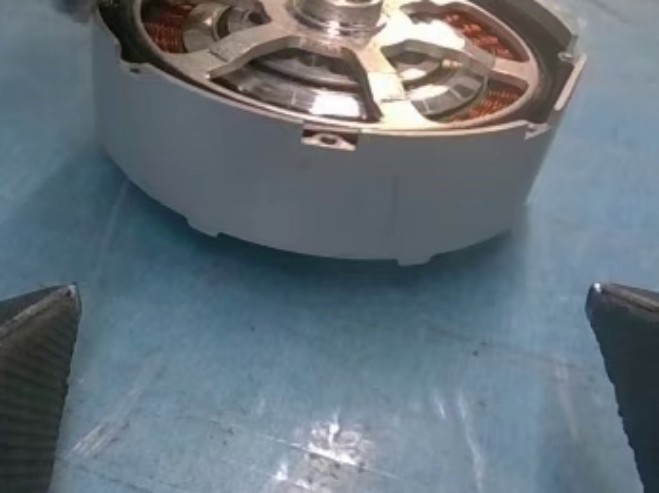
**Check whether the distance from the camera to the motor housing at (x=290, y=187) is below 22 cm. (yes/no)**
yes

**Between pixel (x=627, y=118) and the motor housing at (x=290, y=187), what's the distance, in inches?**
4.7 in

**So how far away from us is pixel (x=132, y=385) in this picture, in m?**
0.106 m

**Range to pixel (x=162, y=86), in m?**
0.113 m

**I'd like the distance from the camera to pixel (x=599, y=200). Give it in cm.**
16.5 cm

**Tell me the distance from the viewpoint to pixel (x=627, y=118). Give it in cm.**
19.9 cm

